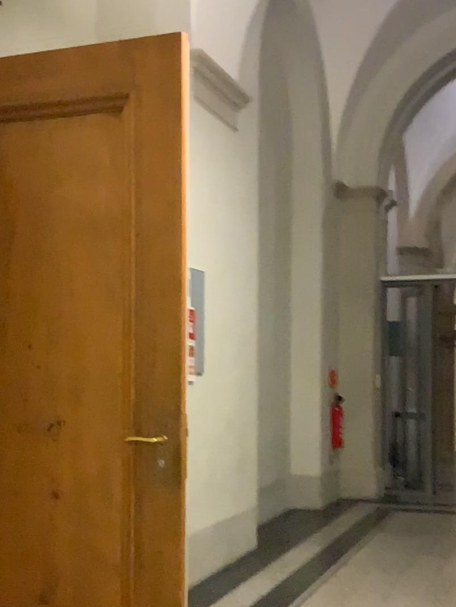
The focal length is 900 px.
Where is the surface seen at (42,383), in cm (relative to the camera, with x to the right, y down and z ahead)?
(-66, 28, 323)

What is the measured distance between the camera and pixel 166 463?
3.01 m

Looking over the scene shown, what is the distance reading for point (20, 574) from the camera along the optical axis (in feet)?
10.6

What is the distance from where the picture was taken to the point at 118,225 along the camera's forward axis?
124 inches

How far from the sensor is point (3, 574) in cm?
325

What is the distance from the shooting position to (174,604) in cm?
299

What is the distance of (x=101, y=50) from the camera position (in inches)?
127

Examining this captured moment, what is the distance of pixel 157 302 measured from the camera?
3.04 meters

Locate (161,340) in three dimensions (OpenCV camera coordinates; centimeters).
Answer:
(-22, 12, 303)

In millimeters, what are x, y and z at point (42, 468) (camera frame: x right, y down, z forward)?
(-660, 587, 3213)

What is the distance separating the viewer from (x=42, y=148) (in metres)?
3.30

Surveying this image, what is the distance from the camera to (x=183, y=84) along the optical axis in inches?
123
